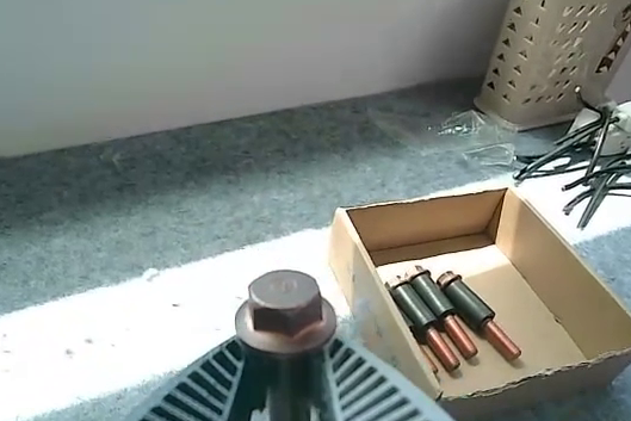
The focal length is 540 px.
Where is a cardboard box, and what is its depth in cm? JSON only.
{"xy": [576, 333], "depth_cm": 37.8}
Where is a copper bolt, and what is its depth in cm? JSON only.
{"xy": [494, 333], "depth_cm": 36.5}
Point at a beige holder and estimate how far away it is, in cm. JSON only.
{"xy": [573, 20], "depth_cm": 50.6}
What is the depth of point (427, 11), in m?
0.565
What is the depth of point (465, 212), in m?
0.426
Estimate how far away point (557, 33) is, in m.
0.513
